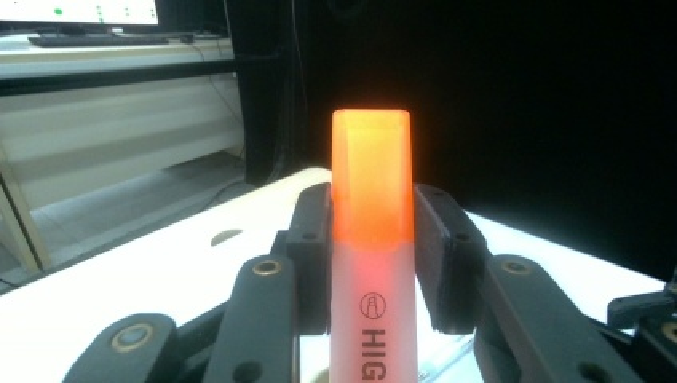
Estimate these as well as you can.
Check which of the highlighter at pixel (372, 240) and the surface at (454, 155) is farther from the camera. The surface at (454, 155)
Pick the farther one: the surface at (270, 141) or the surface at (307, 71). The surface at (270, 141)
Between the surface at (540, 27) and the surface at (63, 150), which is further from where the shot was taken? The surface at (63, 150)
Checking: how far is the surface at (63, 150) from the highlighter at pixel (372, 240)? 1.46 meters
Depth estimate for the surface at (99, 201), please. 1.65 meters
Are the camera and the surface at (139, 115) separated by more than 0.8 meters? Yes
